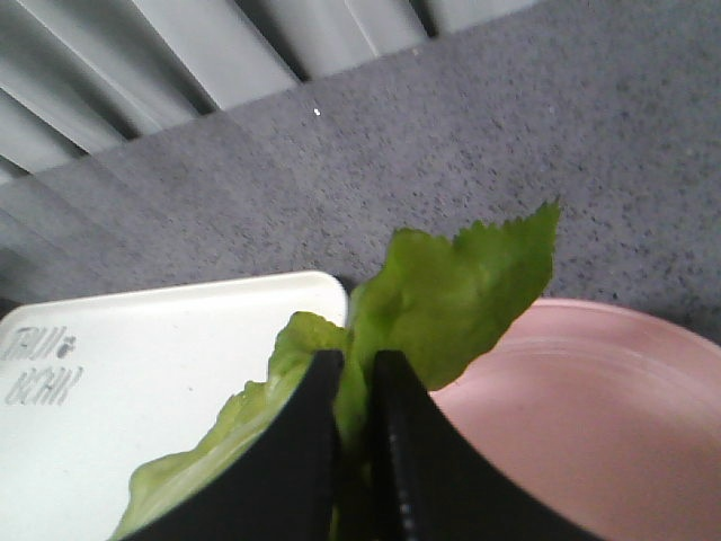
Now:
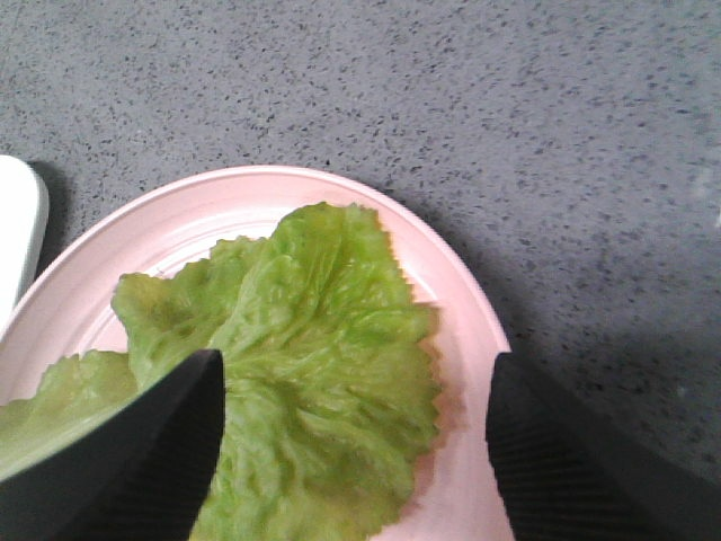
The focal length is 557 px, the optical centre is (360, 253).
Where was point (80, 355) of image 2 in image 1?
hidden
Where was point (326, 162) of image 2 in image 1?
[613, 295]
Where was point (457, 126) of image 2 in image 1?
out of view
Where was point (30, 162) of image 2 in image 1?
[336, 276]
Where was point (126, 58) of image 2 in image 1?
[414, 192]
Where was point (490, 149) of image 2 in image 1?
out of view
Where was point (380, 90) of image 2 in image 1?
[669, 228]
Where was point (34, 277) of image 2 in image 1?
hidden
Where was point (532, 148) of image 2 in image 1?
out of view
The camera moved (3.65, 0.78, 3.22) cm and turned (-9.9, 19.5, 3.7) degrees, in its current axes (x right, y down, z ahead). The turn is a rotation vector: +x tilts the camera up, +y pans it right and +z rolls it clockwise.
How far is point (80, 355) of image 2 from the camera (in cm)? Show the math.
Match in image 1: hidden, so can't triangulate
Estimated depth ~ 22.2 cm
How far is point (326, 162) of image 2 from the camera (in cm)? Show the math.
Match in image 1: (613, 295)
Lens distortion: small
Corrected for the turn = (613, 295) rotated by (9.9, -19.5, -3.7) degrees = (407, 189)
Disparity in x = 407 - 326 = 81 px
Pixels from centre = 407 - 360 = 47 px
Depth = (focal length * move right - pixels from centre * move ahead) / disparity = (557 * 3.65 - 47 * 3.22) / 81 = (2033.05 - 151.34) / 81 = 1881.71 / 81 = 23.2 cm
